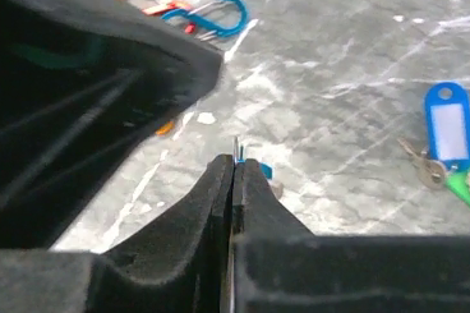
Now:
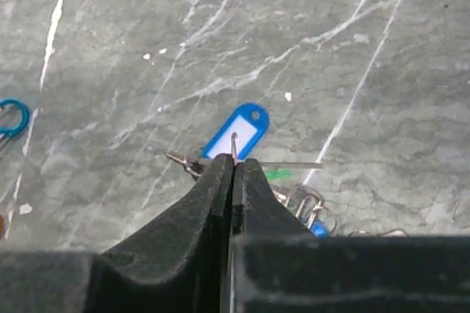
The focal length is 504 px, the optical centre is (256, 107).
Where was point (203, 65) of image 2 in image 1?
[456, 55]
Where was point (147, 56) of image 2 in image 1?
[399, 19]
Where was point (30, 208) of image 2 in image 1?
[211, 119]
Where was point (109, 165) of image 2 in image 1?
[315, 113]
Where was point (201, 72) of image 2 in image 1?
[451, 61]
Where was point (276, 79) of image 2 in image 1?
out of view
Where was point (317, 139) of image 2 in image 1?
out of view
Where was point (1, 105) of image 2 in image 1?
out of view
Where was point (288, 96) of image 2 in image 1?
out of view
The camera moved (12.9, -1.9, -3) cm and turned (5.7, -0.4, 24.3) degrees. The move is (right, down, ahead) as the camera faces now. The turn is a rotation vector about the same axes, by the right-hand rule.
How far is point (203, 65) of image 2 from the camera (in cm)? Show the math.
Match in image 1: (456, 55)
Lens distortion: small
With the camera's turn undone = (456, 55) rotated by (-5.7, 0.4, -24.3) degrees = (429, 26)
Parallax in x = 429 − 203 = 226 px
Pixels from centre = 429 − 256 = 173 px
Depth = (focal length × move right − pixels from centre × move ahead) ÷ parallax = (504 × 12.9 − 173 × (-3)) ÷ 226 = (6501.6 − (-519)) ÷ 226 = 7020.6 ÷ 226 = 31.1 cm
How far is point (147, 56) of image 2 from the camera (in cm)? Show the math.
Match in image 1: (399, 19)
Lens distortion: small
With the camera's turn undone = (399, 19) rotated by (-5.7, 0.4, -24.3) degrees = (362, 18)
Parallax in x = 362 − 147 = 215 px
Pixels from centre = 362 − 256 = 106 px
Depth = (focal length × move right − pixels from centre × move ahead) ÷ parallax = (504 × 12.9 − 106 × (-3)) ÷ 215 = (6501.6 − (-318)) ÷ 215 = 6819.6 ÷ 215 = 31.7 cm
